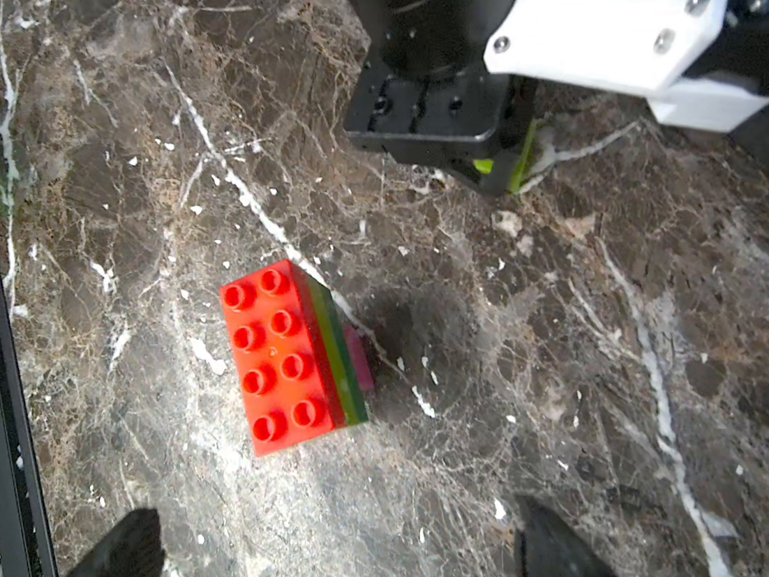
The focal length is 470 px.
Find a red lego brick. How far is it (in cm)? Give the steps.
Position in the image: (287, 388)
Opposite edges: (237, 368), (322, 344)
Apparent size = √((322 − 237)² + (368 − 344)²) = 88 px
Actual size ≈ 3.4 cm
Depth = focal length × actual size / apparent size = 470 × 3.4 / 88 = 18.2 cm
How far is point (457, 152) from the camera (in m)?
0.175
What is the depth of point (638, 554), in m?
0.210
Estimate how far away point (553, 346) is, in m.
0.239
